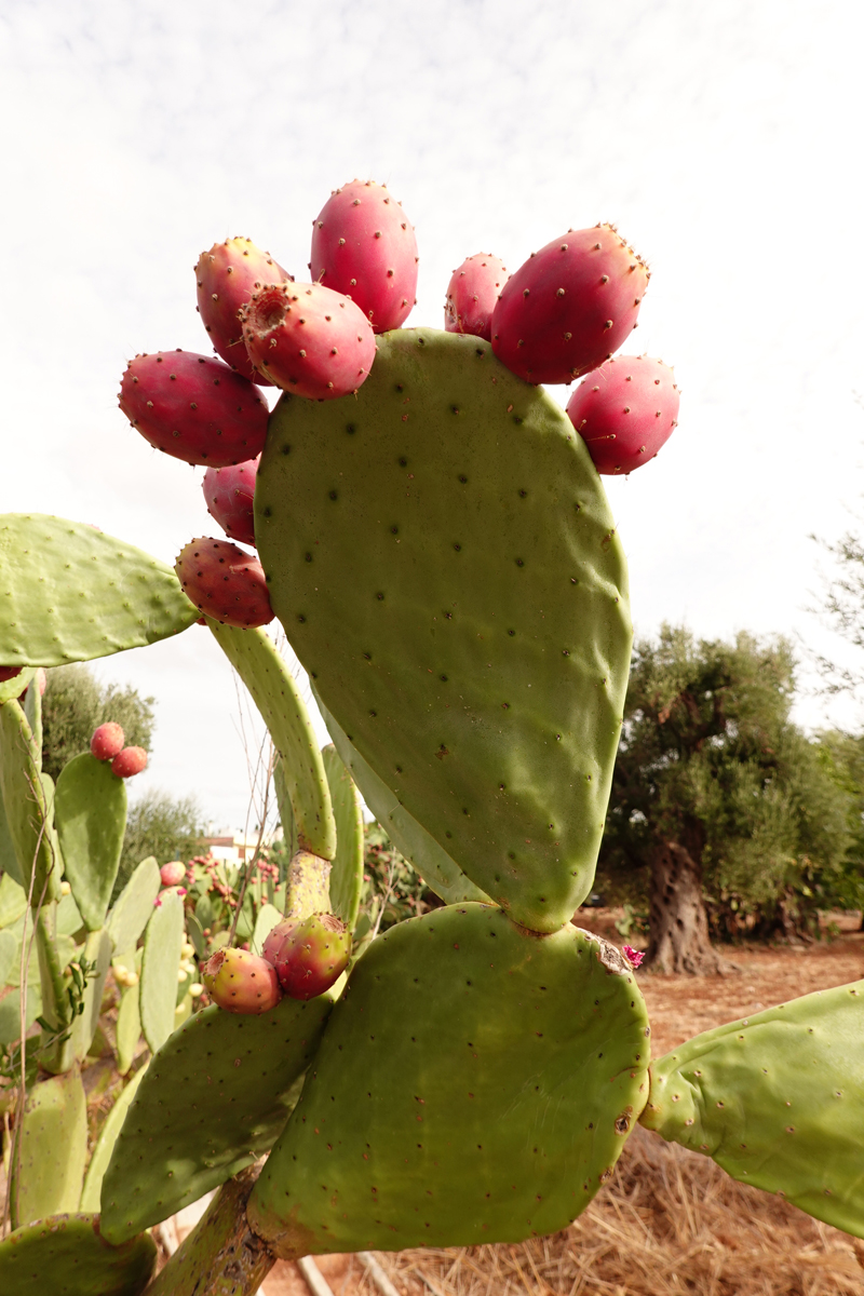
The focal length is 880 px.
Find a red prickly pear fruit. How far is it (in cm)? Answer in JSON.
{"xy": [569, 306], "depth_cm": 39.5}
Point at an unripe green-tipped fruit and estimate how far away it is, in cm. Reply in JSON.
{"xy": [313, 955], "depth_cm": 52.1}
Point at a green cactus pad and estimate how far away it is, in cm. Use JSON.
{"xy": [457, 604], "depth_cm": 47.1}
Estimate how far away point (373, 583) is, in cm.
47.1
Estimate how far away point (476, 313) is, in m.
0.51
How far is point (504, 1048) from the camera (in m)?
0.50
